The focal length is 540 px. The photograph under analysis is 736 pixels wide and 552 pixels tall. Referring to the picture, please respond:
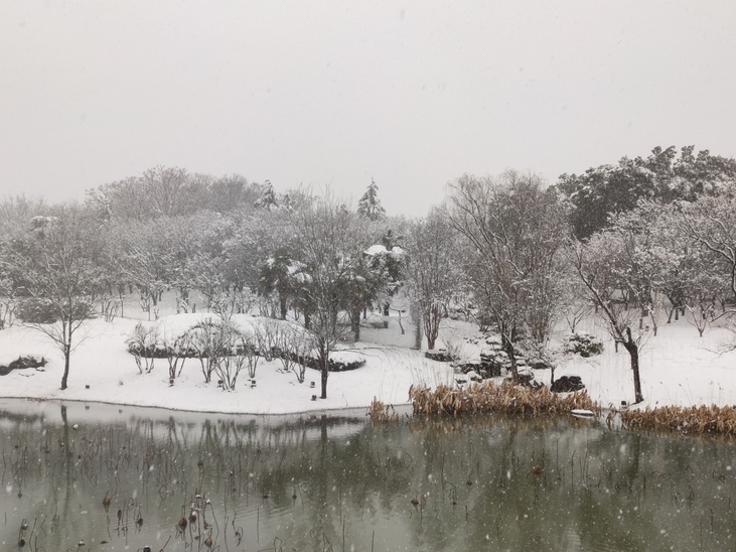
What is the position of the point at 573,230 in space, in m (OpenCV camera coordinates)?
(11.54, -2.52, 32.32)

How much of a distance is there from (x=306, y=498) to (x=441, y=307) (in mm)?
17954

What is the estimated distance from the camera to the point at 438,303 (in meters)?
26.5

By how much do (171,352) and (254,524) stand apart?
1329 centimetres

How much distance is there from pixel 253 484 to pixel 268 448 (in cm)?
268

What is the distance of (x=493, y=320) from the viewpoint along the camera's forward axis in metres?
24.5

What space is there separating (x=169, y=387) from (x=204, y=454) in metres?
7.43

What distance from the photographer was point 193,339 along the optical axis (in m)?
21.1

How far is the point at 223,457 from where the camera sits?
484 inches

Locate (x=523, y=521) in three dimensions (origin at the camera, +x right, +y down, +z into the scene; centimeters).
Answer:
(256, 410, 911)

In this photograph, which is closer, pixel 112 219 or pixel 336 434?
pixel 336 434

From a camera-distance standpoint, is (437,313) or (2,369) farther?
(437,313)

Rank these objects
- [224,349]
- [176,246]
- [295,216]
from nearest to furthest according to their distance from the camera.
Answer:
[224,349]
[295,216]
[176,246]

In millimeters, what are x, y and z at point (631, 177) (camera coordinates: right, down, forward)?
(15930, -5889, 35244)

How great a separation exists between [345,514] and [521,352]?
14455 mm

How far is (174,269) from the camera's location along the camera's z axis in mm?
35081

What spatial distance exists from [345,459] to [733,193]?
2400 centimetres

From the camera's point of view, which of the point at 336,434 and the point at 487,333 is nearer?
the point at 336,434

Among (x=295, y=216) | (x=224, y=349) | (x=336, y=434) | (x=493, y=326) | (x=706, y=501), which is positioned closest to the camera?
(x=706, y=501)

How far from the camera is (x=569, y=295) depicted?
2513 centimetres

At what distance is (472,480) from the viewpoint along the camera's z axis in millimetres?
11156

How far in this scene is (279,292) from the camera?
27.8m

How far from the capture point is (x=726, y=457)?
13219mm
